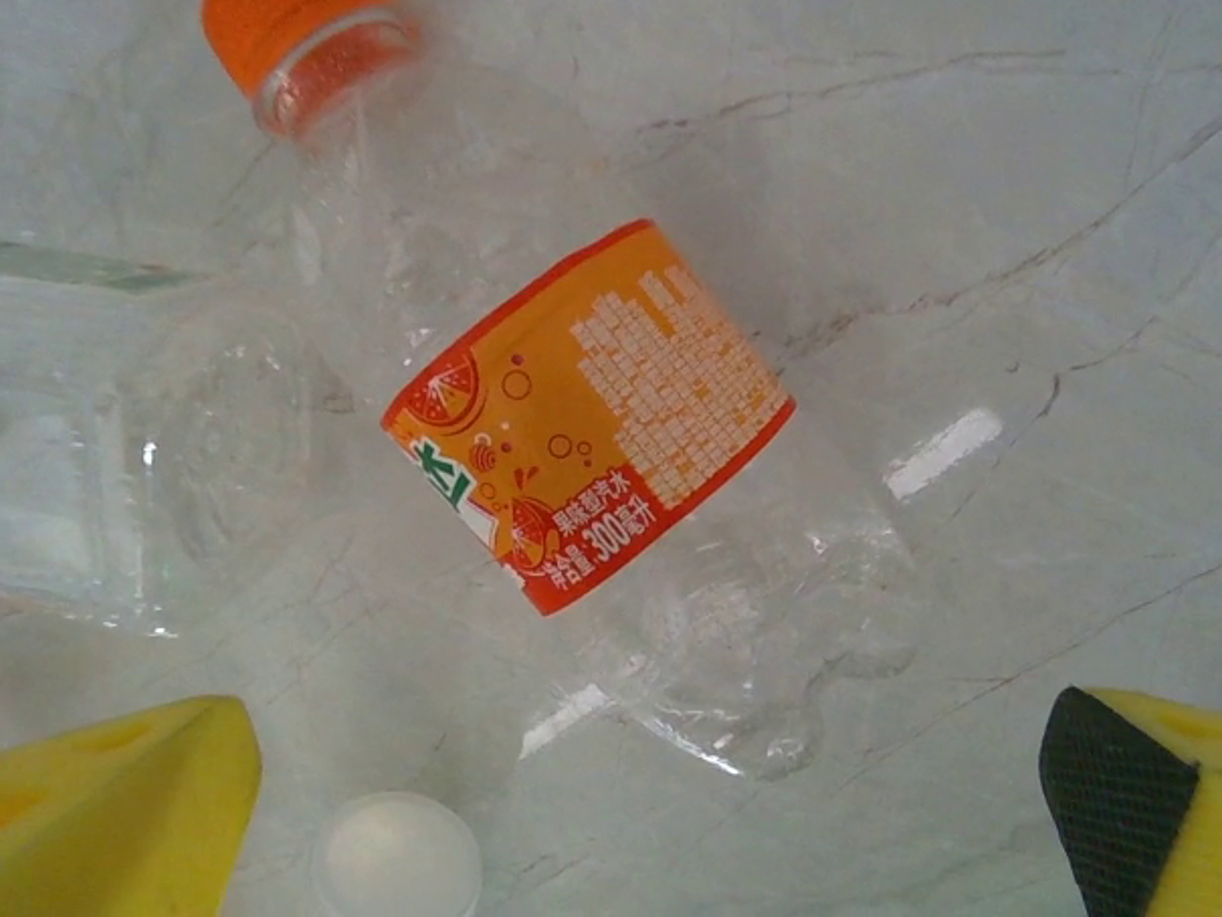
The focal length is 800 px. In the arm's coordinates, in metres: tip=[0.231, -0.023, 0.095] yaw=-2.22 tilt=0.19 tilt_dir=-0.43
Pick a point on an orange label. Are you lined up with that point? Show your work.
Orange label: at (580, 421)
Spot straight below the gripper: (659, 554)
Offset right in the image ≈ -0.011 m
Offset up in the image ≈ 0.029 m
Image right, in the arm's axes = (cos(yaw), sin(yaw)) = (cos(-2.22), sin(-2.22)) = (-0.605, -0.797)
Image up, in the arm's axes = (-sin(yaw), cos(yaw)) = (0.797, -0.605)
Move = offset right × image right + offset up × image up = -0.011 × (-0.605, -0.797) + 0.029 × (0.797, -0.605) = (0.030, -0.009) m
Goal = tip + move = (0.231, -0.023) + (0.030, -0.009) = (0.261, -0.032) m
Length of the move = √(0.030² + (-0.009)²) = 0.031 m
Lined up (within 0.02 m)? 0.031 ≥ 0.02, so no
